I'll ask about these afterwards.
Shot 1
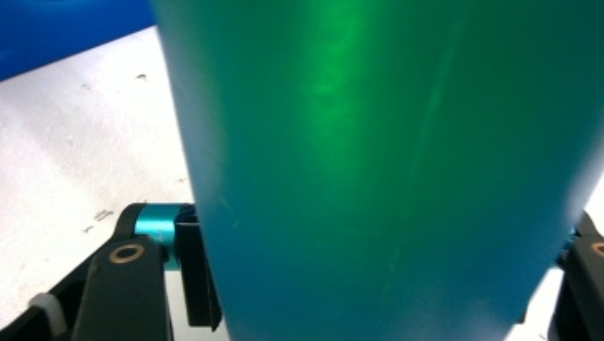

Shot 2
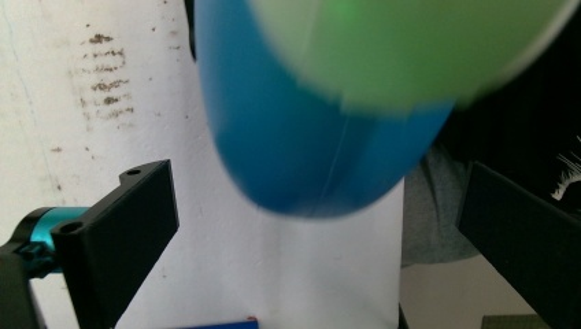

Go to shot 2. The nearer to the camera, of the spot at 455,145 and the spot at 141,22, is the spot at 141,22.
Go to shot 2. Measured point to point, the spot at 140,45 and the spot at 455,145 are 34 cm apart.
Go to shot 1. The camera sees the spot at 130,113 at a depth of 26 cm.
